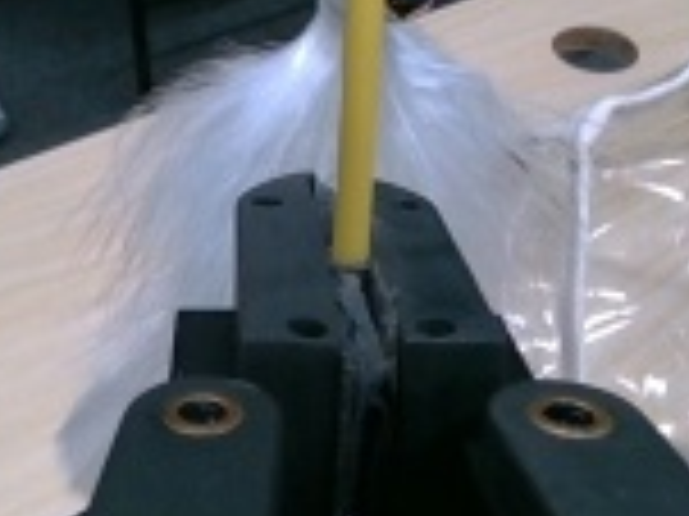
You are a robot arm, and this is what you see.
The estimated depth of the point at 298,385 from the camera is 8 cm.
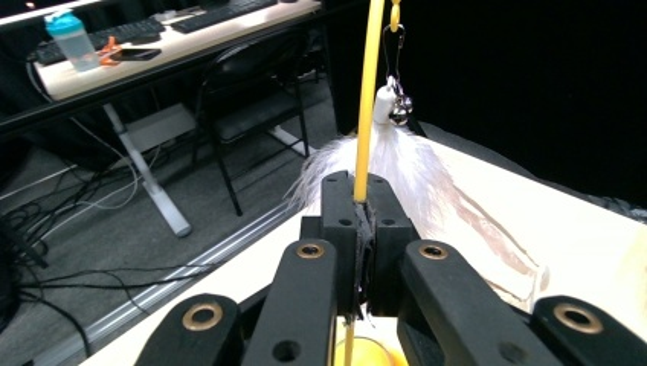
The estimated depth of the point at 81,55 from the camera is 105 cm.
